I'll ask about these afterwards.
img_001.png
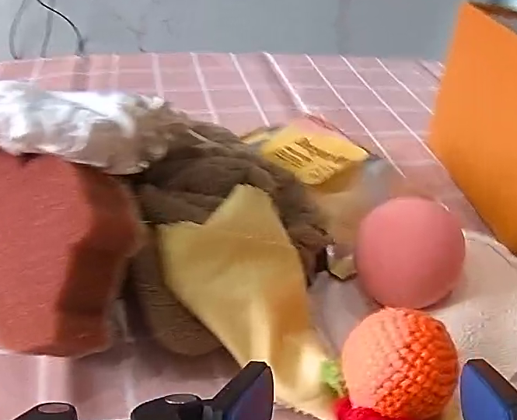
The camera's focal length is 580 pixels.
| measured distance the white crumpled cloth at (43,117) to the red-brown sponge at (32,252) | 0.048 meters |
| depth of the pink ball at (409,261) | 0.241 meters |
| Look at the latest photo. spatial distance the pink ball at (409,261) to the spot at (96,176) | 0.133 meters |
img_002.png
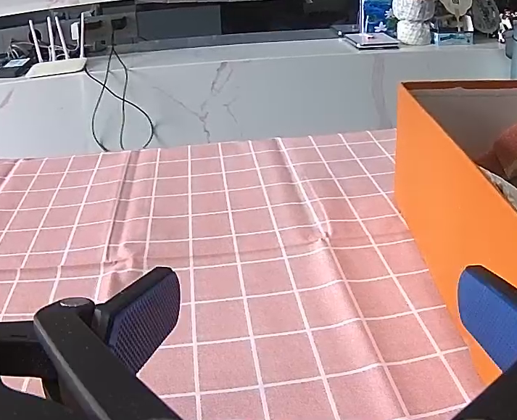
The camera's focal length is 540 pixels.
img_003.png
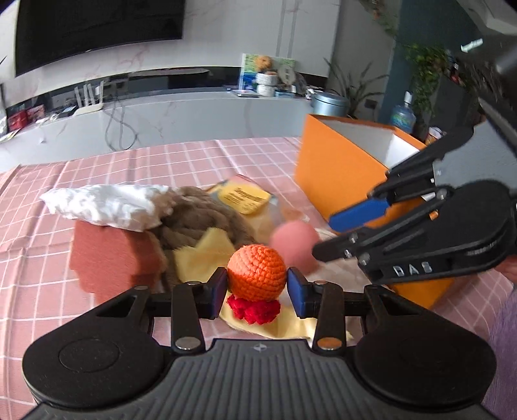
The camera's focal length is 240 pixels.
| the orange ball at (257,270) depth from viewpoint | 0.129 meters |
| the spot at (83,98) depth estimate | 1.096 meters |
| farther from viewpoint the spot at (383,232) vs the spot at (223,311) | The spot at (223,311) |
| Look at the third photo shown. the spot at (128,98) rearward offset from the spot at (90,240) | 1.051 meters |
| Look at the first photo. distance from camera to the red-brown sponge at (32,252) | 0.201 meters |
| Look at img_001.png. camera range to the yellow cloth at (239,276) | 0.226 meters |
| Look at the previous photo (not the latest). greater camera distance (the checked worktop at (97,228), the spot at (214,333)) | The checked worktop at (97,228) |
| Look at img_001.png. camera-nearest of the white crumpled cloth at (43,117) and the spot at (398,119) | The white crumpled cloth at (43,117) |
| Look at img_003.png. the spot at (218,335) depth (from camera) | 0.180 meters |
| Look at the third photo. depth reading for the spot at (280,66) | 1.470 meters |
